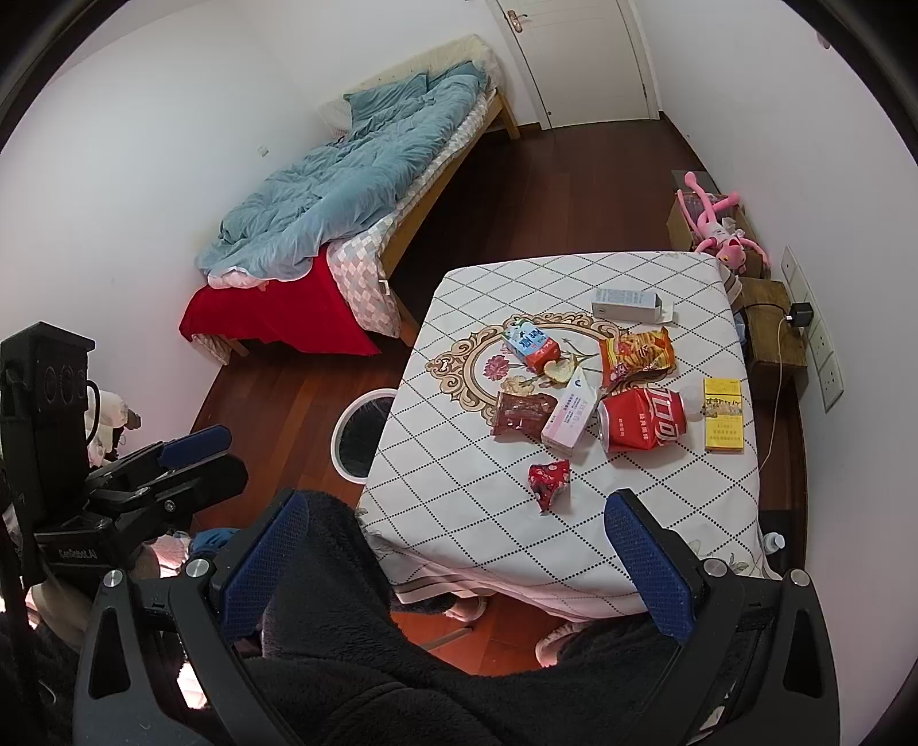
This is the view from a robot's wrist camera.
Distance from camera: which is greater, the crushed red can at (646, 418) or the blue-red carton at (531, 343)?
The blue-red carton.

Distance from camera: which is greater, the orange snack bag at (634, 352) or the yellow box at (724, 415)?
The orange snack bag.

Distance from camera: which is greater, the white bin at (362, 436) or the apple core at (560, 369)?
The white bin.

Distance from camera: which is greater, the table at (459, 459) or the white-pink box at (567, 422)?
The table.

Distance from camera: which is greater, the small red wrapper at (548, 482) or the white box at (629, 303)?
The white box.

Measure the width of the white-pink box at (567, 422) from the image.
About 0.046 meters.

